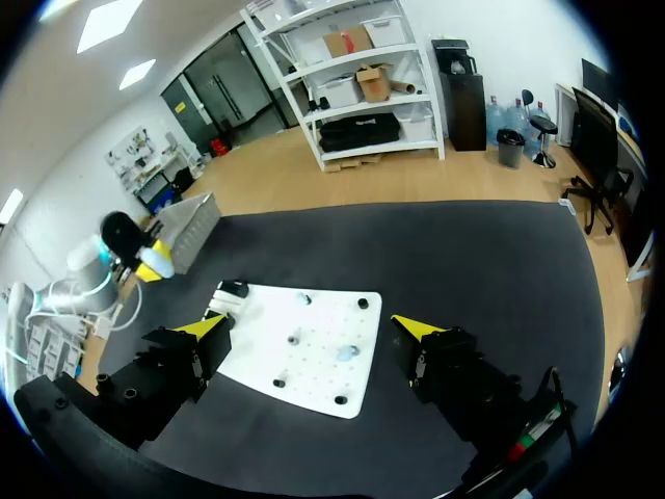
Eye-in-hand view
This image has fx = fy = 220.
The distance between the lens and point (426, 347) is 69 mm.
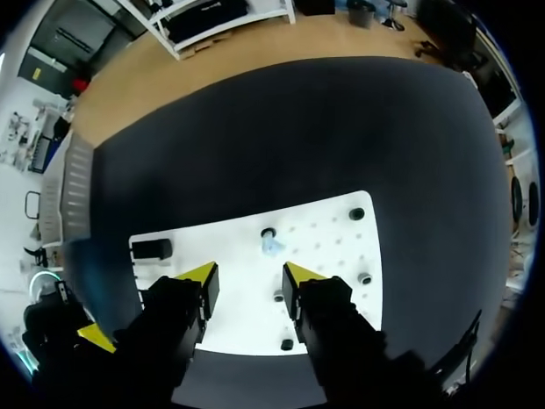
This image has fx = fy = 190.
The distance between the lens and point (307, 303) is 75 mm.
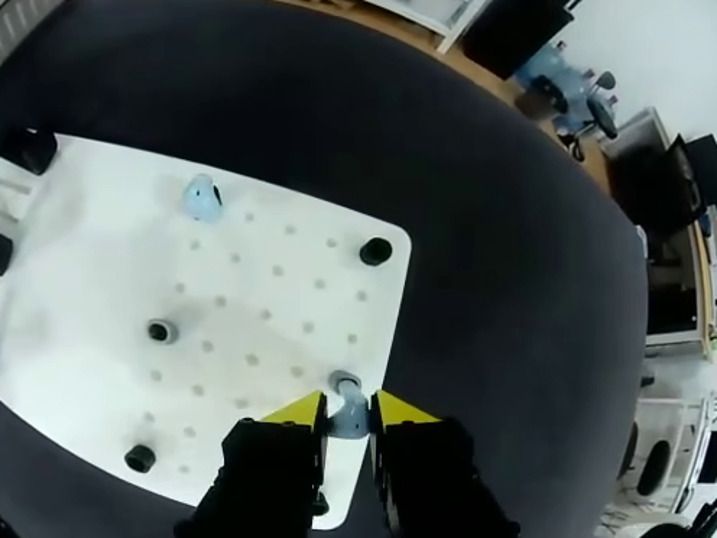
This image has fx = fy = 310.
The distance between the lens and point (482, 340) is 167 mm.
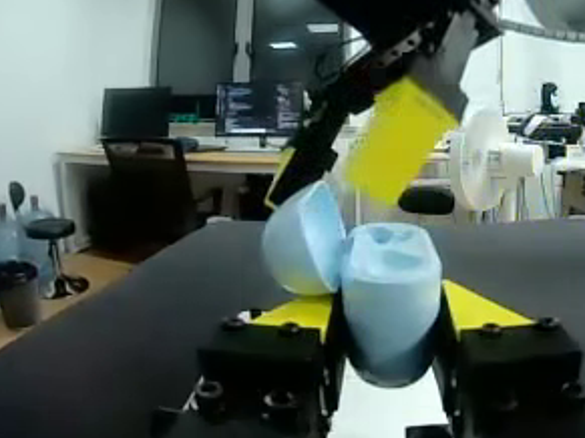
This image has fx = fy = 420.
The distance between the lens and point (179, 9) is 2963 mm.
